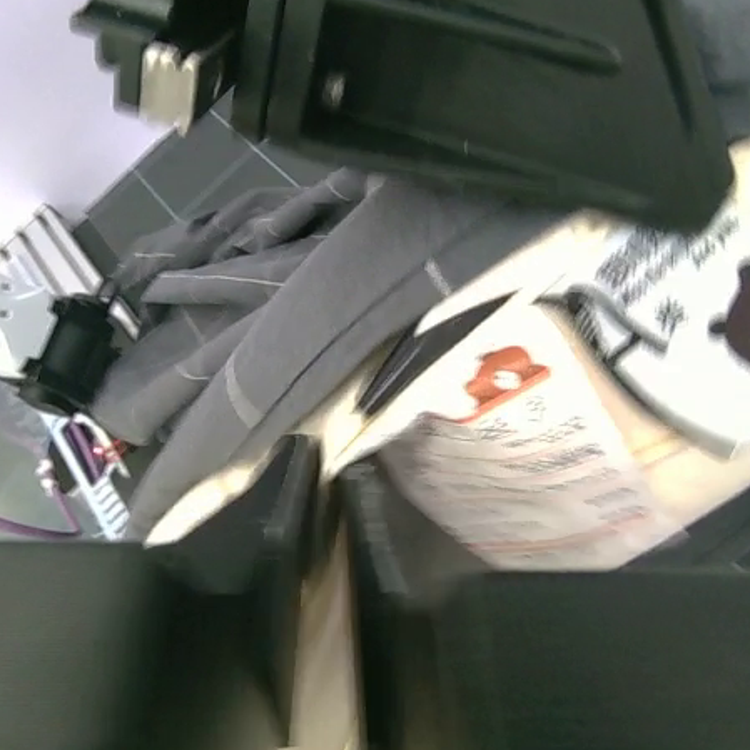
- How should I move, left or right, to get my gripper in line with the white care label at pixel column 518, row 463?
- right
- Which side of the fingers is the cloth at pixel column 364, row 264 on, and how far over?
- right 0.3 inches
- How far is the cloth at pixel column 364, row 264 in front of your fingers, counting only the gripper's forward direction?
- around 0.7 inches
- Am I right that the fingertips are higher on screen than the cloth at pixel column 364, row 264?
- no
